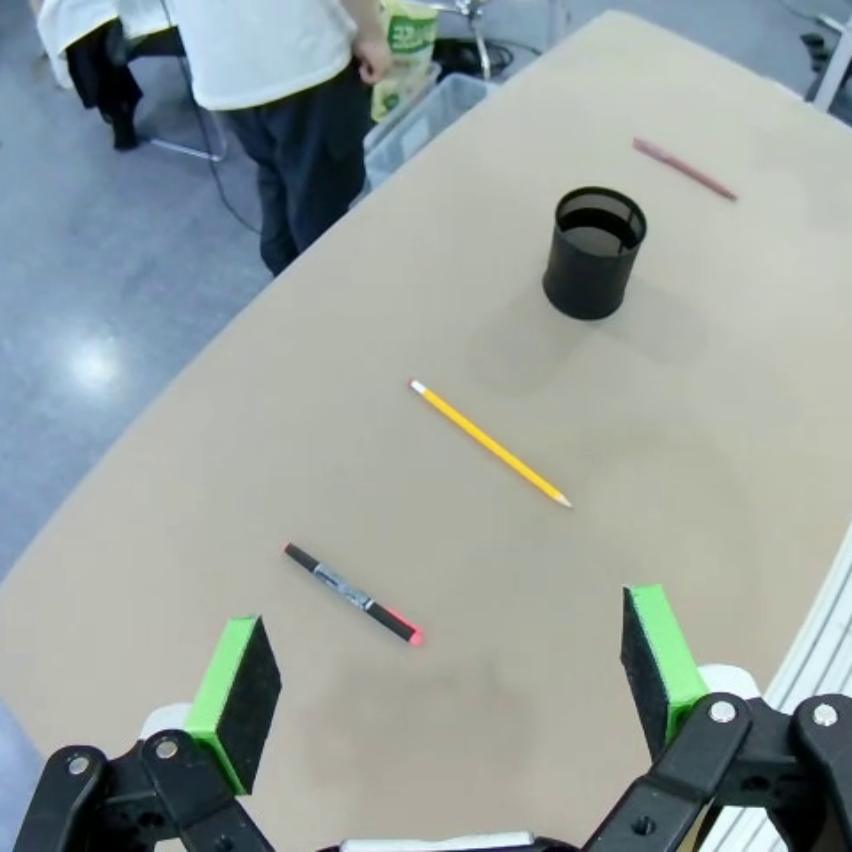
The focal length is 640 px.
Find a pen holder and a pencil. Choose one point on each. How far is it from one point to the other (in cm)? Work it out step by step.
Pen holder: at (599, 222), depth ≈ 57.7 cm
Pencil: at (421, 389), depth ≈ 58.1 cm
Gap in the image plane ≈ 23.2 cm
Depth gap = 58.1 - 57.7 = 0.4 cm
Distance = √(gap in the image plane² + depth gap²) = √(23.2² + 0.4²) = 23.2 cm
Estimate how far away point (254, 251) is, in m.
1.830
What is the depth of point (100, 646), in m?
0.498
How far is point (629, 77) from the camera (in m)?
0.757
